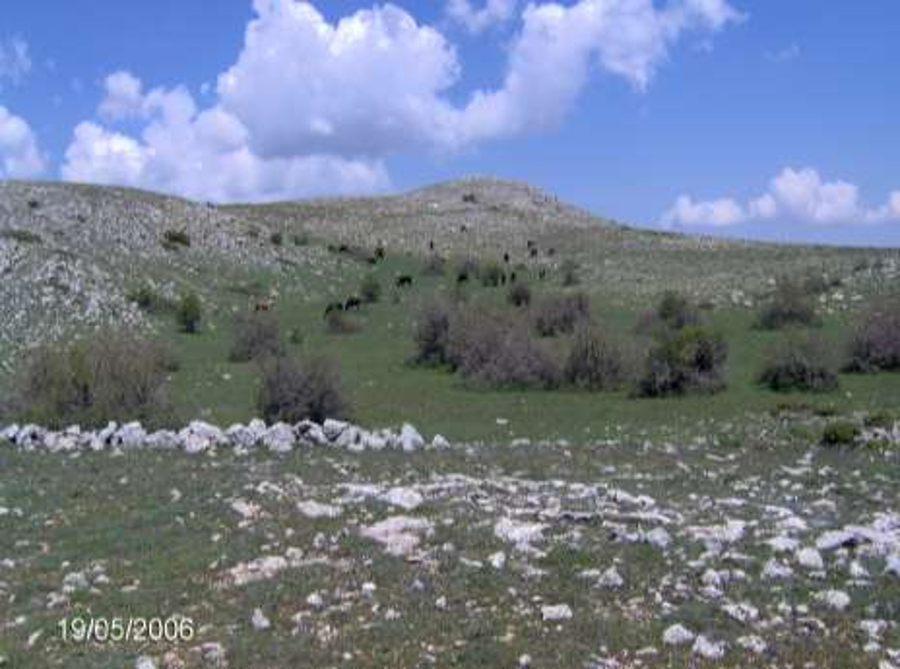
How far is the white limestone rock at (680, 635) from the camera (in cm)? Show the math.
Endpoints: (662, 634), (694, 634)
Physical span ≈ 21.7 cm
Span in pixels = 694 - 662 = 32 px
Focal length ≈ 1060 px
Depth = focal length × physical span / span in pixels = 1060 × 21.7 / 32 = 718.8 cm
